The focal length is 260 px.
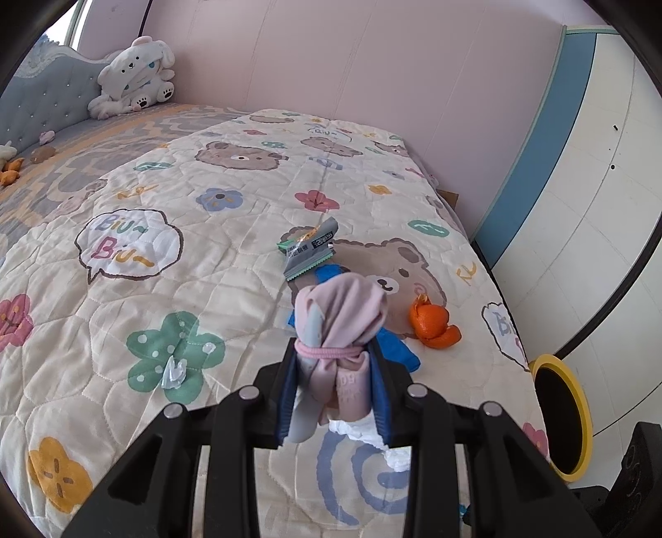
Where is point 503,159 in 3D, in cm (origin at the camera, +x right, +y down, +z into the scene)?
(113.0, -80.0, 123.5)

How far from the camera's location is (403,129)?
1.30 meters

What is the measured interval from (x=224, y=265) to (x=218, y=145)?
513 millimetres

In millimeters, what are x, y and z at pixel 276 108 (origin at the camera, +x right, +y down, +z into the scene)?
(-345, -1098, 1318)

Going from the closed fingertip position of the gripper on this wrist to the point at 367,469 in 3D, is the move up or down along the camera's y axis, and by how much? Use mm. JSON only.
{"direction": "down", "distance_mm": 107}

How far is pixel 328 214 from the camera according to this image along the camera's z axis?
42.5 cm

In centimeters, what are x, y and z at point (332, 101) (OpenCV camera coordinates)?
(0.6, -108.4, 125.5)

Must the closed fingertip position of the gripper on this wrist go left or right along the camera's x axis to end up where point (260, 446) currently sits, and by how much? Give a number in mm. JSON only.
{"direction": "left", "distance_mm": 21}

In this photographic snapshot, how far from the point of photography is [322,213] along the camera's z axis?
421 mm

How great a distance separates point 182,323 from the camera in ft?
0.68

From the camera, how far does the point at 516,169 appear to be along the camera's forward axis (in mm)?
1210

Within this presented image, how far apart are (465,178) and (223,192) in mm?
1556

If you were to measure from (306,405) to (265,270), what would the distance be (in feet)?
0.67

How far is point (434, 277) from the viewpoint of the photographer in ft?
1.18

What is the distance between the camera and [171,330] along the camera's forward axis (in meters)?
0.20

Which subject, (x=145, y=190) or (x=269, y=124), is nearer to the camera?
(x=145, y=190)

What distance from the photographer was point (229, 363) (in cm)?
19.0

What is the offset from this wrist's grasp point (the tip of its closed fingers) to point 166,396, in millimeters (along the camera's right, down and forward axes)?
(-125, 53, 20)

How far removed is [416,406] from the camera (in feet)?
0.23

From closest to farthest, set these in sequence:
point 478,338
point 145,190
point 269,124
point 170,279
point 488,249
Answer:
point 170,279 → point 478,338 → point 145,190 → point 269,124 → point 488,249

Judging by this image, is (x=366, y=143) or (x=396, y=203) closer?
(x=396, y=203)

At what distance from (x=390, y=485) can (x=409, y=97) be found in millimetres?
1651

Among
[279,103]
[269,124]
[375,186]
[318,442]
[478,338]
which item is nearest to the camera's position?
[318,442]

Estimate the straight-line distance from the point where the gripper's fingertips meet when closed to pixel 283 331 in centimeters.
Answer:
11.1

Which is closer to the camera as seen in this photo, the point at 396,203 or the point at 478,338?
the point at 478,338

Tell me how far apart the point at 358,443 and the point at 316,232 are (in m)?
0.21

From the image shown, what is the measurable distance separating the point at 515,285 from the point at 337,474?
1362mm
